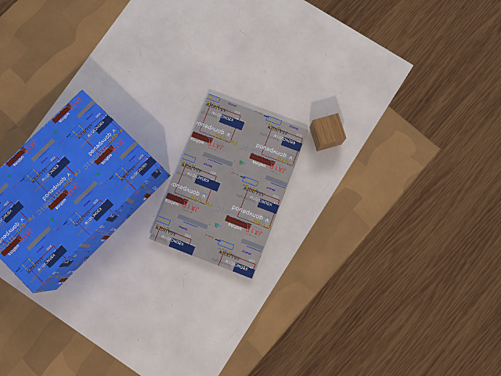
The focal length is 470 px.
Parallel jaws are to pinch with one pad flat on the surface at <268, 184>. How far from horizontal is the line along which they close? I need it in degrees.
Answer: 90
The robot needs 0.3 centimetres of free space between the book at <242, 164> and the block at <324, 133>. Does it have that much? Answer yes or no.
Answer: Yes.
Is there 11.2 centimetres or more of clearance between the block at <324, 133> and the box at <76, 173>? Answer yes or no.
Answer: Yes.
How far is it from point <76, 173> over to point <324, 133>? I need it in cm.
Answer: 30.6
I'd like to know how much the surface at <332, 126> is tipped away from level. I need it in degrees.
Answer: 0
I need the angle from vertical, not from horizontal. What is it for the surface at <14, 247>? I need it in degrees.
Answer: 90
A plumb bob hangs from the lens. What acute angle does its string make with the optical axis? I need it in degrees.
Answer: 9
